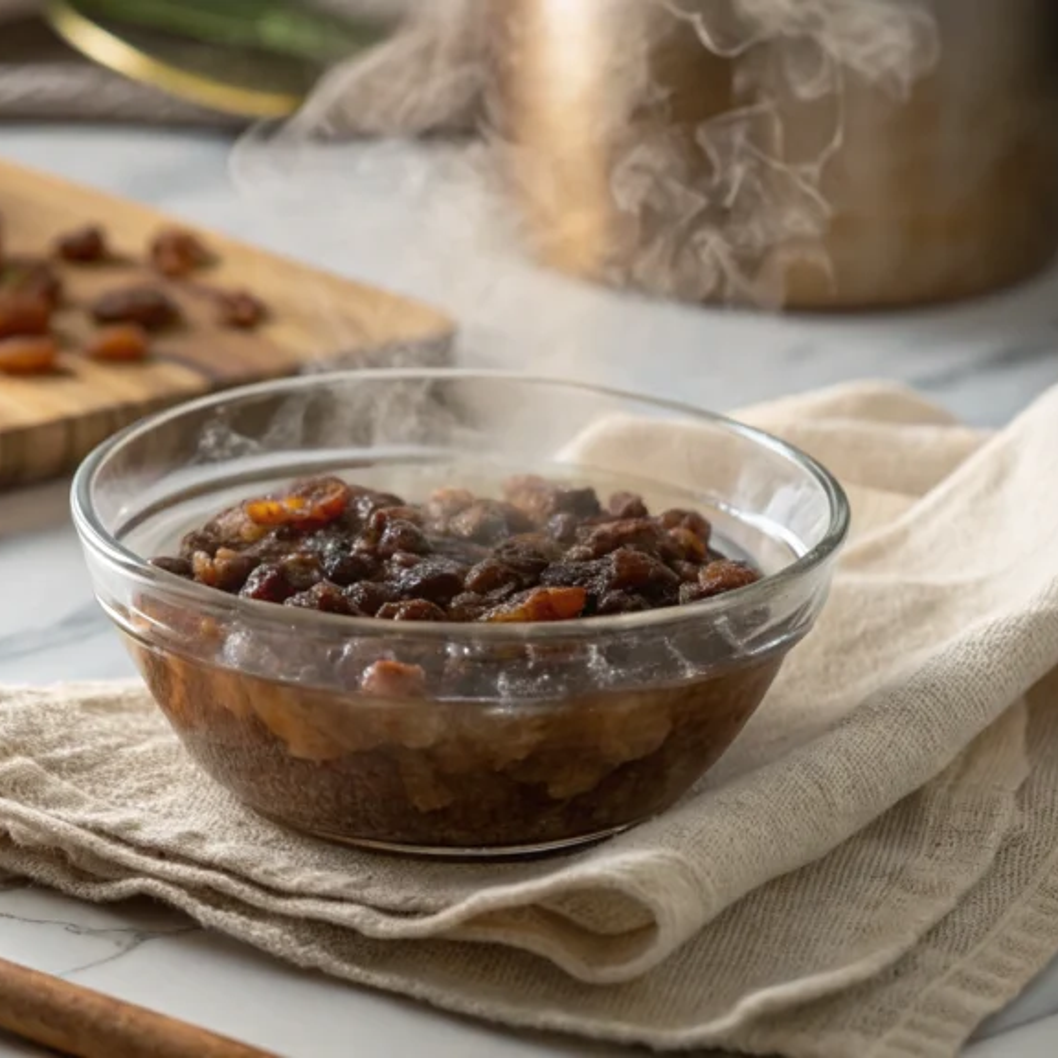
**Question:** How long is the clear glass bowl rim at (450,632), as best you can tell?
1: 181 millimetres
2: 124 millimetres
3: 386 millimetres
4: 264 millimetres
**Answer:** 2

